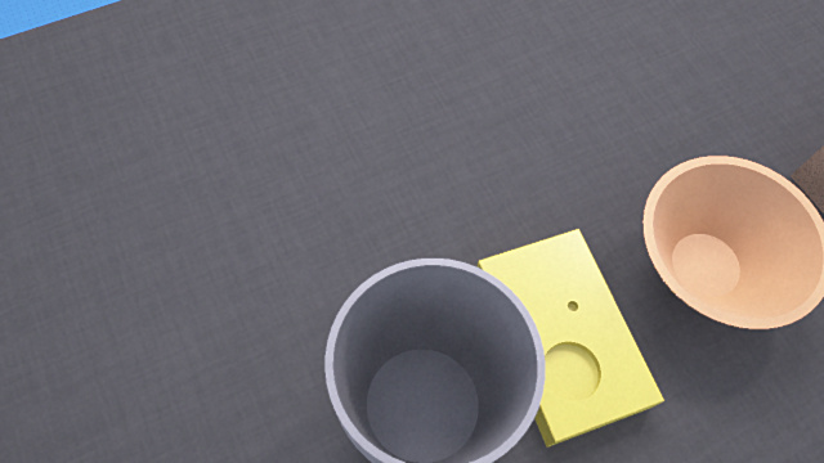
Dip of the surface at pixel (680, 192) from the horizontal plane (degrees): 58
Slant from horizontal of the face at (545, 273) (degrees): 0
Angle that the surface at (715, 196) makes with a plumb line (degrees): 34
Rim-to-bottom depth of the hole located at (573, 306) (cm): 0.4
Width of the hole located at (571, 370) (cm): 3.0
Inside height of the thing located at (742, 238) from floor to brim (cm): 3.8
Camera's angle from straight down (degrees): 25
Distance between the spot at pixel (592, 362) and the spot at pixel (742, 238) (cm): 11.8
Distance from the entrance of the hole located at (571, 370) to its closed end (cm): 0.5
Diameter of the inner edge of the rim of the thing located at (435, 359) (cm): 7.8
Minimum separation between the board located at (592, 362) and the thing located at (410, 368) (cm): 1.8
